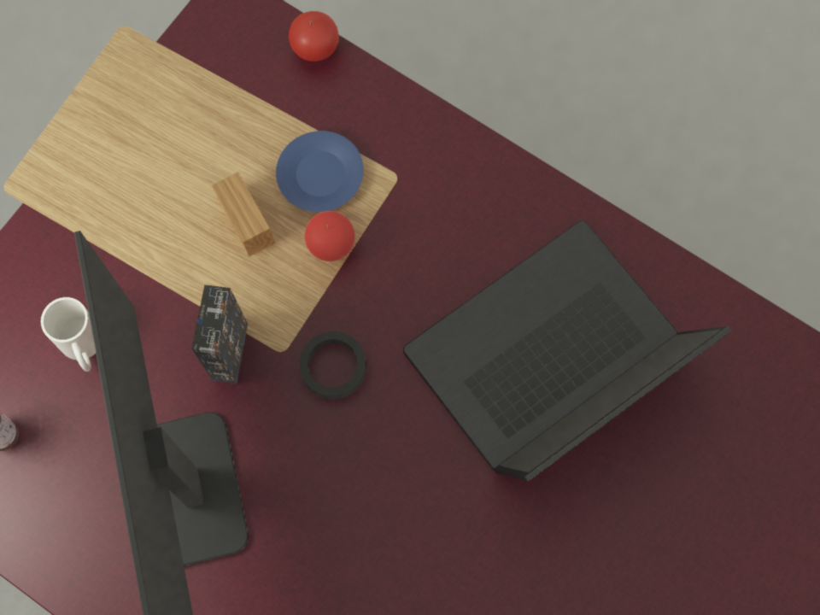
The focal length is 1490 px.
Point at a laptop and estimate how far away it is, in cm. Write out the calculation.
Location: (551, 354)
Edges: (455, 421), (638, 285)
Size in the image = √((638 − 455)² + (421 − 285)²) = 228 px
Actual size ≈ 35.3 cm
Depth = focal length × actual size / size in the image = 1490 × 35.3 / 228 = 230.7 cm
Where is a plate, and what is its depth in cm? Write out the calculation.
Location: (319, 171)
Edges: (276, 171), (363, 171)
Size in the image = 363 − 276 = 87 px
Actual size ≈ 13.9 cm
Depth = focal length × actual size / size in the image = 1490 × 13.9 / 87 = 238.1 cm
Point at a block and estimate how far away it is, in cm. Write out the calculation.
Location: (243, 213)
Edges: (224, 178), (263, 249)
Size in the image = √((263 − 224)² + (249 − 178)²) = 81 px
Actual size ≈ 12.4 cm
Depth = focal length × actual size / size in the image = 1490 × 12.4 / 81 = 228.1 cm
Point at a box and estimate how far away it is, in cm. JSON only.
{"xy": [219, 334], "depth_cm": 212.1}
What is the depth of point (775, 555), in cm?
216.6
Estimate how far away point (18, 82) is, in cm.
331.5
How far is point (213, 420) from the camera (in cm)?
225.4
